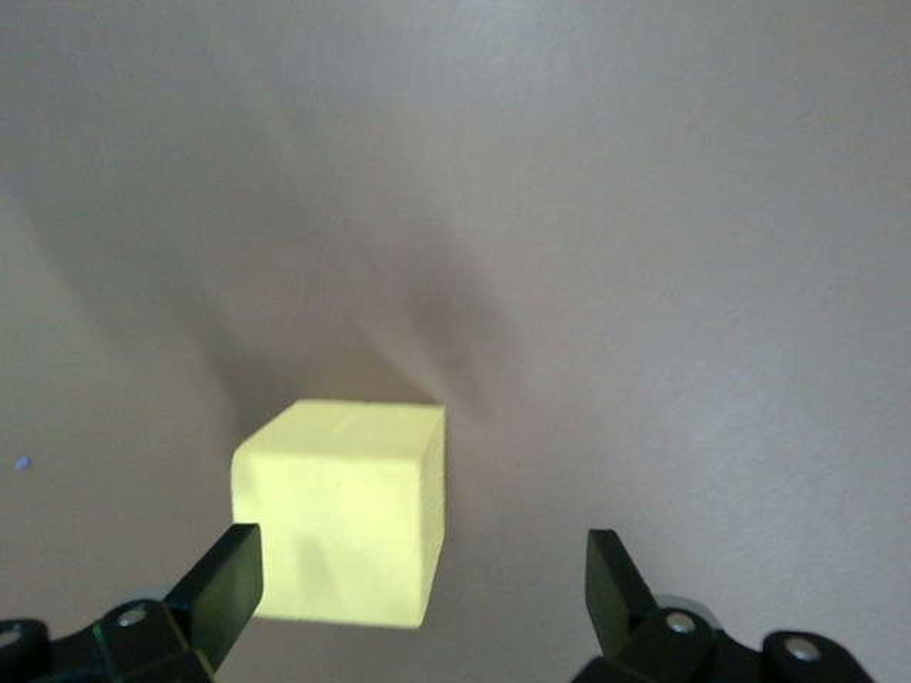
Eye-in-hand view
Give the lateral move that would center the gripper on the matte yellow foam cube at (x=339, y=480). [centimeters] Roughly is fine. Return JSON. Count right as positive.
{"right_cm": -3}

